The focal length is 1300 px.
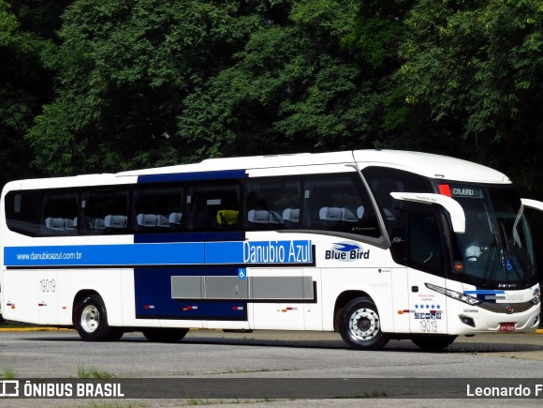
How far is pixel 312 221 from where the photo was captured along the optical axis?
23292mm

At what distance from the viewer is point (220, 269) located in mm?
24524

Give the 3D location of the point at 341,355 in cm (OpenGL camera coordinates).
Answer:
(111, -240, -2060)

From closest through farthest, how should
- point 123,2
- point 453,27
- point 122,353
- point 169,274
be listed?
point 122,353 → point 169,274 → point 453,27 → point 123,2

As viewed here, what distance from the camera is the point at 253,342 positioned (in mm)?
26269

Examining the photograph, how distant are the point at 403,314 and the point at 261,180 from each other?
4.07 m

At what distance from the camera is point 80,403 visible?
11889mm

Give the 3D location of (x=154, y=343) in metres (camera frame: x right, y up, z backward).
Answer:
(-2.30, -2.75, -25.58)

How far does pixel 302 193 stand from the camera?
23.5m

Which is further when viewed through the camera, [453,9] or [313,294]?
[453,9]

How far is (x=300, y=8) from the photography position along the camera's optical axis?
37.7 meters

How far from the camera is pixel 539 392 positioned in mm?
13603

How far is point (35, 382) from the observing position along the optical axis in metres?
13.9

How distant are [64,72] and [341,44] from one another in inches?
415

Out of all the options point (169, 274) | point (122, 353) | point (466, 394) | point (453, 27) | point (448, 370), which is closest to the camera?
point (466, 394)

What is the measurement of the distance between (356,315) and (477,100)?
9845 mm

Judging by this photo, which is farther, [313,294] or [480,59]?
[480,59]

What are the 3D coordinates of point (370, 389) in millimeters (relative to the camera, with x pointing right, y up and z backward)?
(1042, -1955, -13656)

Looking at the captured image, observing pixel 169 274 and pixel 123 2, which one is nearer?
pixel 169 274

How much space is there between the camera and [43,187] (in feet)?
92.3

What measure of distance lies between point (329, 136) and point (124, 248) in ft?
39.0

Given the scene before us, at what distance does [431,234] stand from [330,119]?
14.8 meters

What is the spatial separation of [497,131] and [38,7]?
2277 cm
